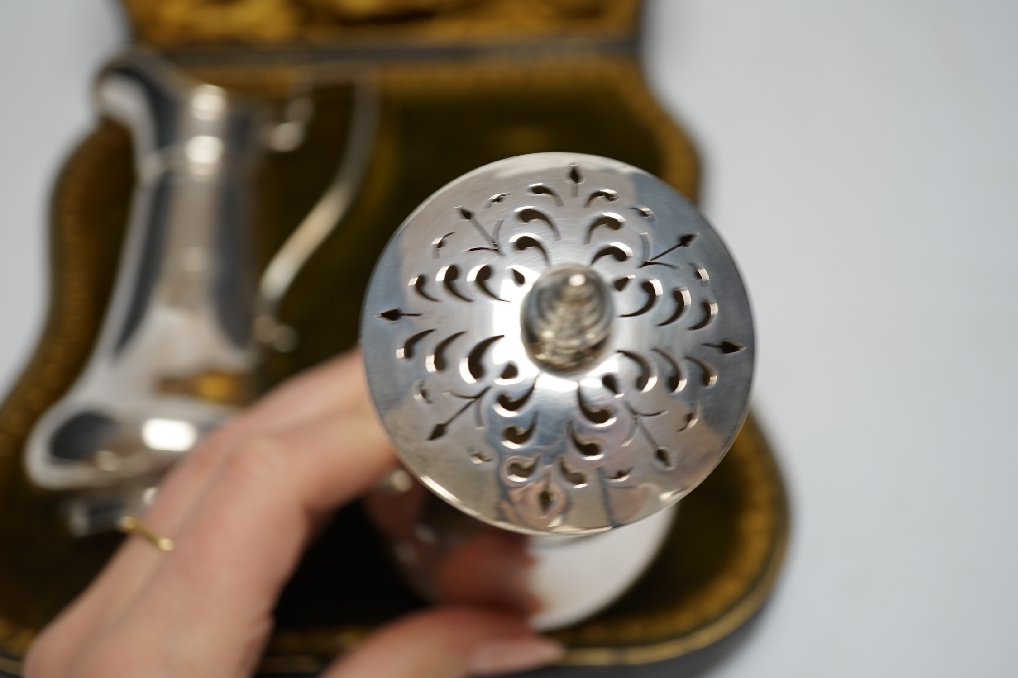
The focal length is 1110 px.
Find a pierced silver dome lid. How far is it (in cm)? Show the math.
Position in the image: (557, 344)
Endpoints: (374, 277), (743, 412)
Apparent size = sqrt((743 - 374)^2 + (412 - 277)^2) = 393 px
Real size: about 4.8 cm
Distance = focal length * real size / apparent size = 1110 * 4.8 / 393 = 13.6 cm
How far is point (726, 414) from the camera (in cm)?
13.5
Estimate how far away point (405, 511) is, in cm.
17.5
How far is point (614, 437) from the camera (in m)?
0.134
